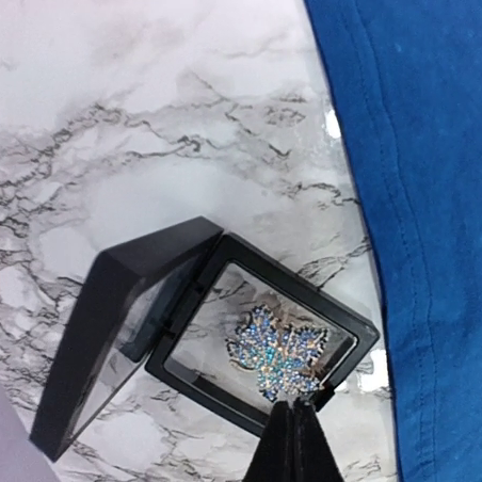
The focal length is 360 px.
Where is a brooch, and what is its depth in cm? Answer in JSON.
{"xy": [268, 347], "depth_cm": 13.2}
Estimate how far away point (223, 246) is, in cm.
12.9
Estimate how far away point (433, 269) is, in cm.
13.0
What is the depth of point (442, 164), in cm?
12.5
